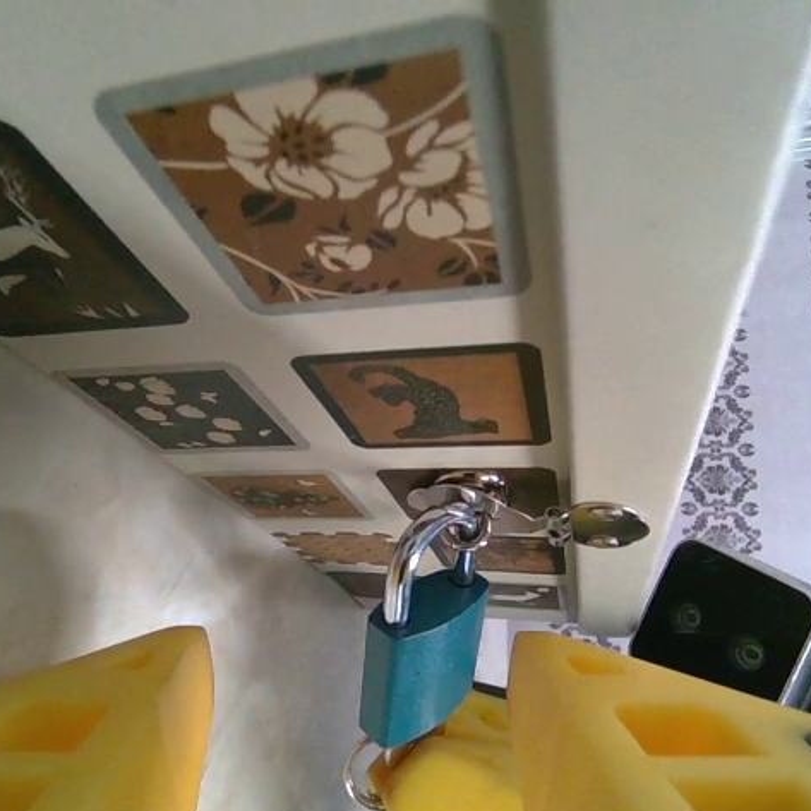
For reaching the metal hasp at pixel x=472, y=482, does the small blue padlock at pixel x=422, y=659 go up or down in the picture?
=> Up.
Is the gripper located left or right of the metal hasp at pixel x=472, y=482 in the camera view?
=> Left.
In this photo, is the small blue padlock at pixel x=422, y=659 on the left or the right side of the gripper?
=> Right.
